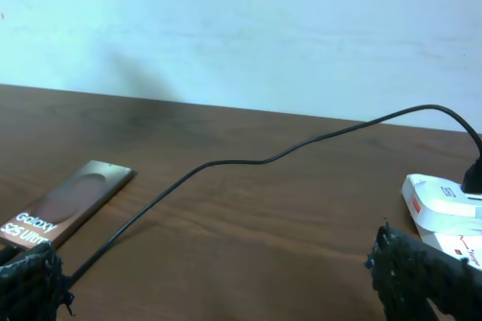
**How far are the gripper fingertips from the strip at (x=476, y=248)? (in m)**
I'd put it at 0.310 meters.

